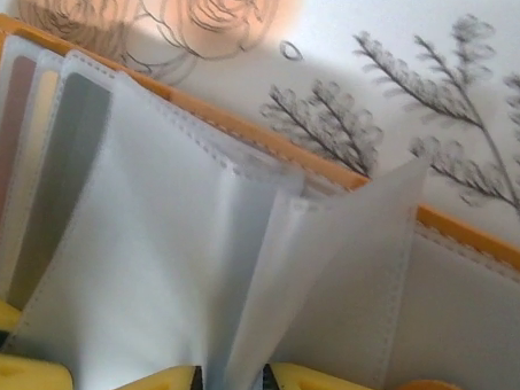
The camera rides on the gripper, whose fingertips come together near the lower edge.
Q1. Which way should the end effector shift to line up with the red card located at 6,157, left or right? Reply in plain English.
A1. Left!

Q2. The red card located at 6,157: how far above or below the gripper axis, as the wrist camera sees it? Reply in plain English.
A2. Approximately 36 mm up.

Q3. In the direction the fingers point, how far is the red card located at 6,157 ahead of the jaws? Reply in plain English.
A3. About 42 mm, forward only.

